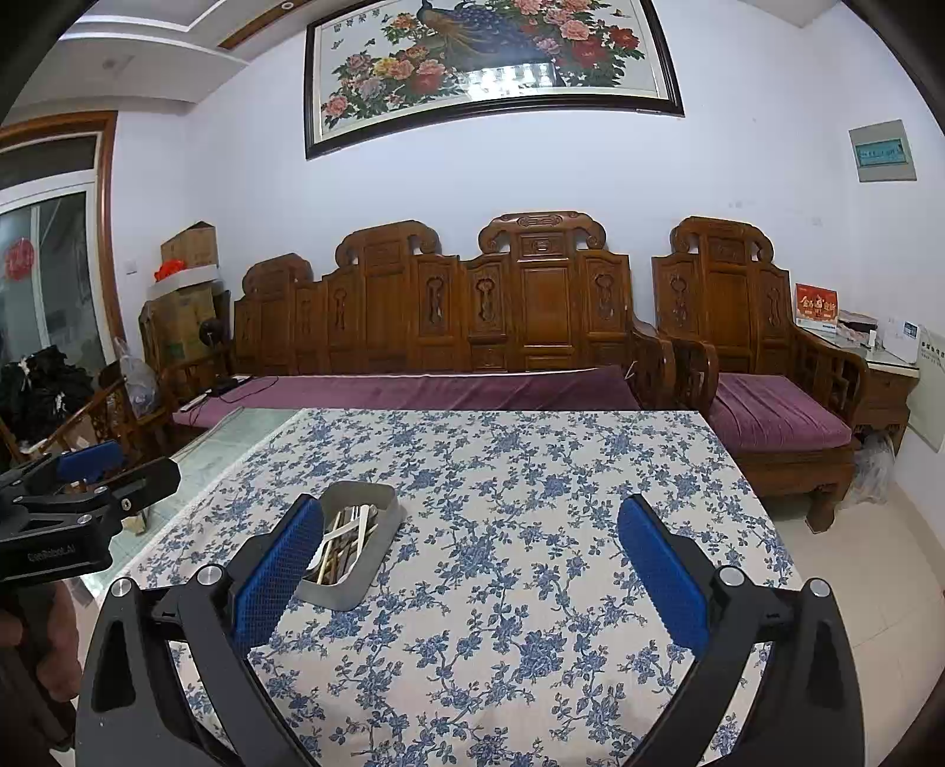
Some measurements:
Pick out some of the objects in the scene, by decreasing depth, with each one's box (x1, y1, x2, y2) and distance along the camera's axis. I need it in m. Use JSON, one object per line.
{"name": "carved wooden armchair", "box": [233, 253, 313, 375], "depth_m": 1.791}
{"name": "cardboard box", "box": [161, 221, 218, 268], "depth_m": 1.611}
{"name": "carved wooden armchair", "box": [298, 220, 468, 373], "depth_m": 1.574}
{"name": "white box", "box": [147, 265, 221, 300], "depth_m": 1.524}
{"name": "cardboard box", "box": [148, 283, 216, 366], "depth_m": 1.506}
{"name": "carved wooden sofa", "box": [233, 212, 676, 408], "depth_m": 1.410}
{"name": "carved wooden armchair", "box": [463, 211, 676, 409], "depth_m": 1.409}
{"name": "gray plastic tray", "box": [295, 481, 405, 611], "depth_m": 0.369}

